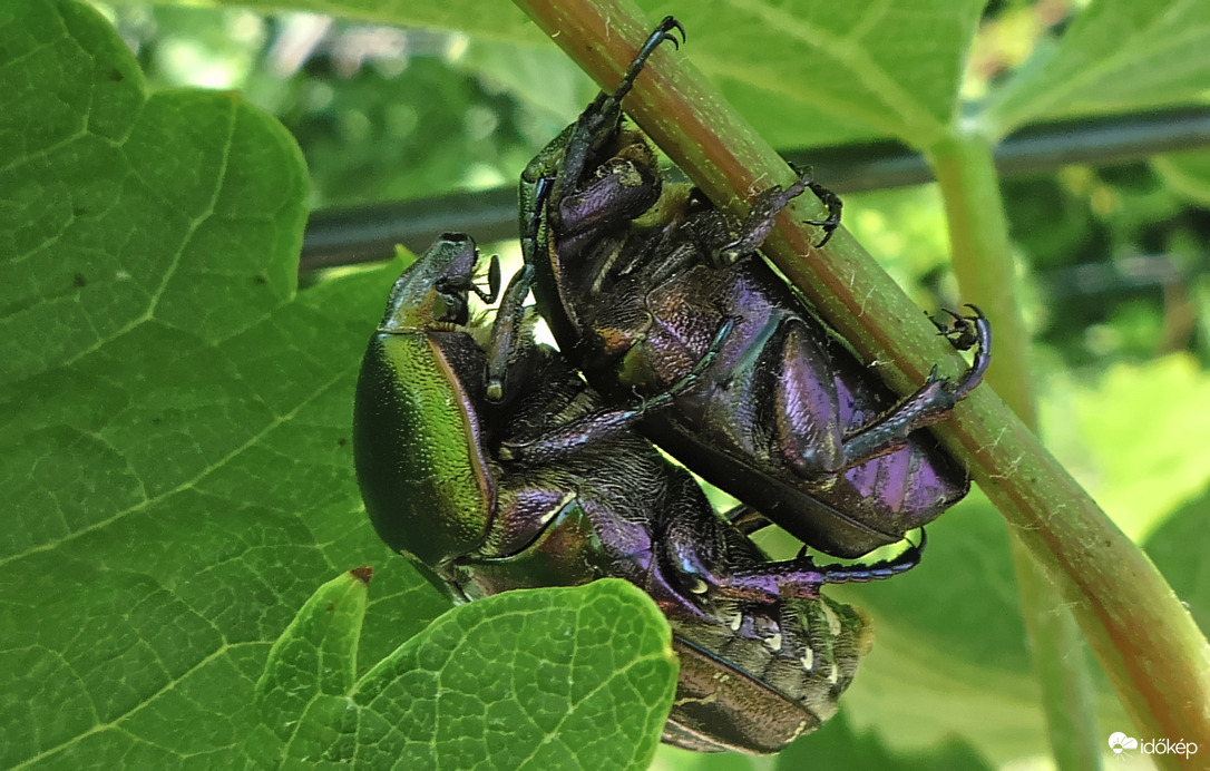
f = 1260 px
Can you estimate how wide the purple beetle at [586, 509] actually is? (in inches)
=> Roughly 0.5 inches
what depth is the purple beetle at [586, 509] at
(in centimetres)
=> Roughly 4.3 centimetres
